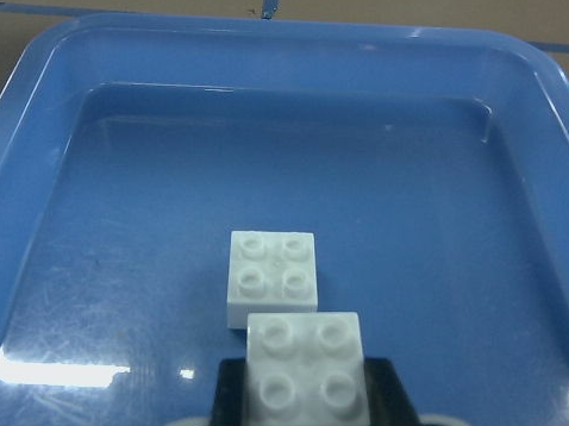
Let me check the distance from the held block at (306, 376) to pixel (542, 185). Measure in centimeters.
15.9 cm
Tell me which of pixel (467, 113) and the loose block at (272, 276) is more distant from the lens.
pixel (467, 113)
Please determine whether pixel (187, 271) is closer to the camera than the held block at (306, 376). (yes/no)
no
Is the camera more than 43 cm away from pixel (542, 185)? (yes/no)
no
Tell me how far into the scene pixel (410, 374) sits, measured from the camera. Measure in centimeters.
20.3 cm
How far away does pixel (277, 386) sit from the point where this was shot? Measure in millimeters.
147 mm
